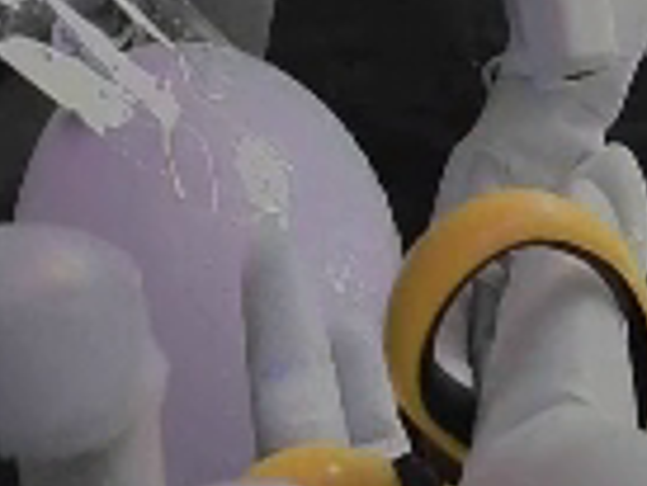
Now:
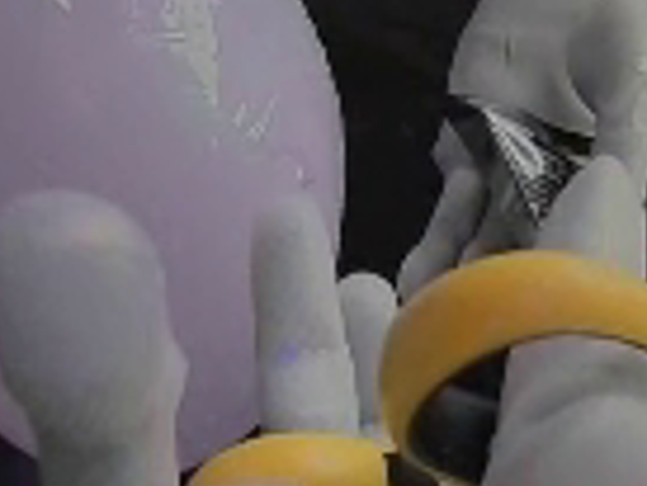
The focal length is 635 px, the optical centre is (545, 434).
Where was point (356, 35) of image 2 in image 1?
[388, 126]
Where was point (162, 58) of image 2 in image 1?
[268, 233]
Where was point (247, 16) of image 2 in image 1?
[332, 185]
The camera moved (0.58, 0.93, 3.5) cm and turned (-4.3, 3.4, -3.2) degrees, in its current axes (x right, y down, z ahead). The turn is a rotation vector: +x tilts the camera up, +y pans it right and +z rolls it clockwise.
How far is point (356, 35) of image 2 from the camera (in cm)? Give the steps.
Same point in image 1: (388, 126)
Lens distortion: too large to triangulate
Estimated depth ≈ 93.0 cm
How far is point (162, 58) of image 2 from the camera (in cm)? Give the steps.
Same point in image 1: (268, 233)
Lens distortion: too large to triangulate
Estimated depth ≈ 13.0 cm
